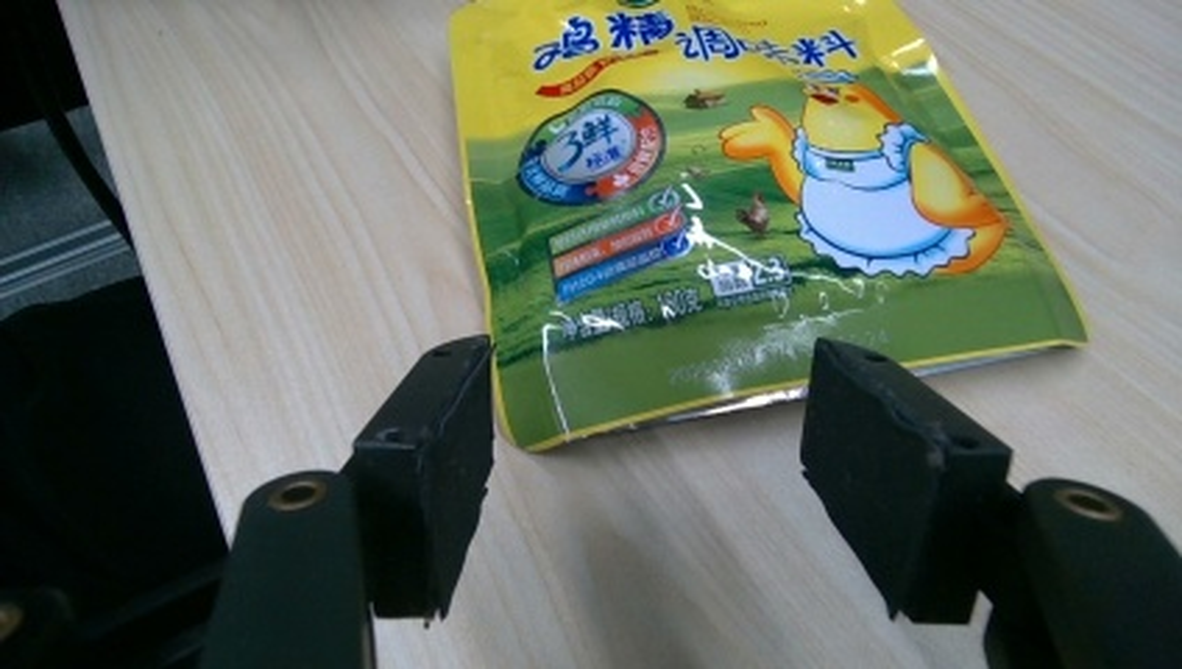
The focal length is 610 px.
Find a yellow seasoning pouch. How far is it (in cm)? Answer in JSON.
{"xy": [740, 196], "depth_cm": 15.2}
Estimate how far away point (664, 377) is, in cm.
13.5
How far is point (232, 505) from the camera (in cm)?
13.7
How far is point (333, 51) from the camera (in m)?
0.223
